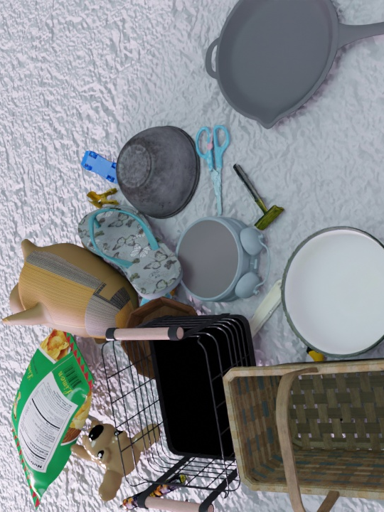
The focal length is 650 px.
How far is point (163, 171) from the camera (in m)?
0.957
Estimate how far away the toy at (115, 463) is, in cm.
100.1
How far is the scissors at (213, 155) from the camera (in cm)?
95.0
